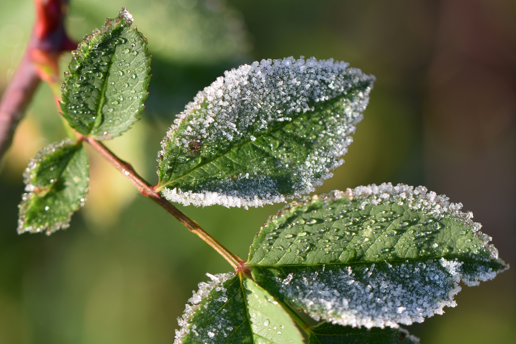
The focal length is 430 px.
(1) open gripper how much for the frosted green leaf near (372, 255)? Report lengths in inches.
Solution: 0.7 in
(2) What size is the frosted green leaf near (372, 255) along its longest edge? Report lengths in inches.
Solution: 1.2 in
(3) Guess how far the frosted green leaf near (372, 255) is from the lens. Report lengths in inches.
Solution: 2.2 in
